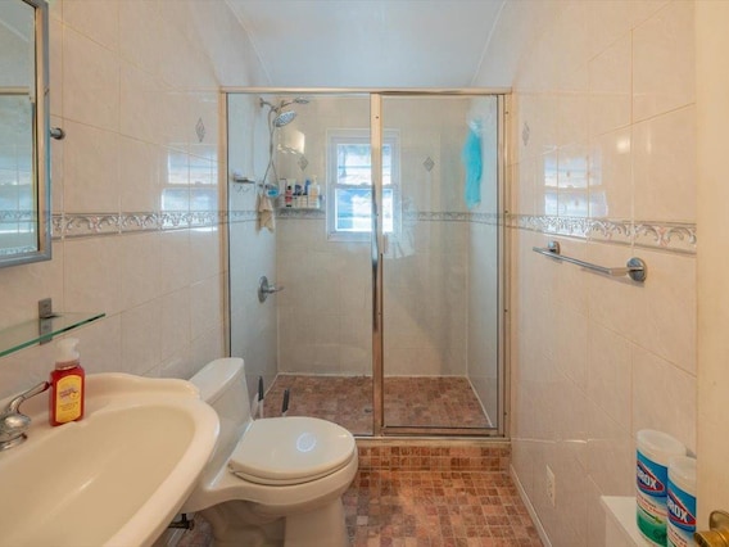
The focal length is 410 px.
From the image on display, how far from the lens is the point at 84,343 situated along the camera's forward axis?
43.6 inches

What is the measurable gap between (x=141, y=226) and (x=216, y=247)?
0.70 m

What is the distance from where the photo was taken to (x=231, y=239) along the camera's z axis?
87.4 inches

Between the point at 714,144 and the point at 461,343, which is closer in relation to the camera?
the point at 714,144

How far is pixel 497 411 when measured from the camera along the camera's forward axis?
225cm

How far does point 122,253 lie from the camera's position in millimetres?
1262

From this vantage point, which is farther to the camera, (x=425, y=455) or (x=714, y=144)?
(x=425, y=455)

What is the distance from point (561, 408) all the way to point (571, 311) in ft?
1.21

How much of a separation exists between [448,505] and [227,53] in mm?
2483

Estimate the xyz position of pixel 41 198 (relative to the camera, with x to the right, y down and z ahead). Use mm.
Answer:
(-707, -165, 906)

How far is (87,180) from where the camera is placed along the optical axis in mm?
1103

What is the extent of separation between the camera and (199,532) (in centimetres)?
168

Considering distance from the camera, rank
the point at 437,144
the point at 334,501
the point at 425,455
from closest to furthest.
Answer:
1. the point at 334,501
2. the point at 425,455
3. the point at 437,144

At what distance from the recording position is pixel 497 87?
2200 millimetres

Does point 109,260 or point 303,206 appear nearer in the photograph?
point 109,260

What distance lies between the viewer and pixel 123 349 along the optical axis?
127 centimetres

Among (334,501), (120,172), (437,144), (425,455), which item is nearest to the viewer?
(120,172)

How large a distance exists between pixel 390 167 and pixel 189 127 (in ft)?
3.96

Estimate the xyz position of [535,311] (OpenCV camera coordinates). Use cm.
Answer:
(74, 16, 176)

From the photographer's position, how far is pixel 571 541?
4.48 feet

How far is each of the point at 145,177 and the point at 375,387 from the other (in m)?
1.58

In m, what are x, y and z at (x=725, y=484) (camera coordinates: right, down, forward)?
(0.40, 0.23, 0.45)

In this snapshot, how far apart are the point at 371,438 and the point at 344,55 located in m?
2.34
